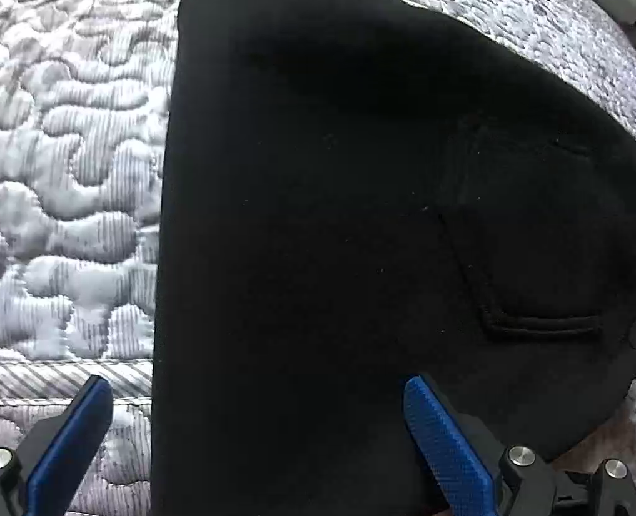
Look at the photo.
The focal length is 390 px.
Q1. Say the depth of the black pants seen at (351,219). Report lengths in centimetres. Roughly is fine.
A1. 13 cm

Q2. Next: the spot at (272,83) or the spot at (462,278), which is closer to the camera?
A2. the spot at (272,83)

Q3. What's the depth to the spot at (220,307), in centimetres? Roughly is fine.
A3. 10 cm

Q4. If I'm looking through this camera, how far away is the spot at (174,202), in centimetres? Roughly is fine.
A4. 11 cm

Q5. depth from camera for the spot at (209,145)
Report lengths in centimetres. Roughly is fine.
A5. 11 cm

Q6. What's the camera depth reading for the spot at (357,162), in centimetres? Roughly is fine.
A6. 13 cm

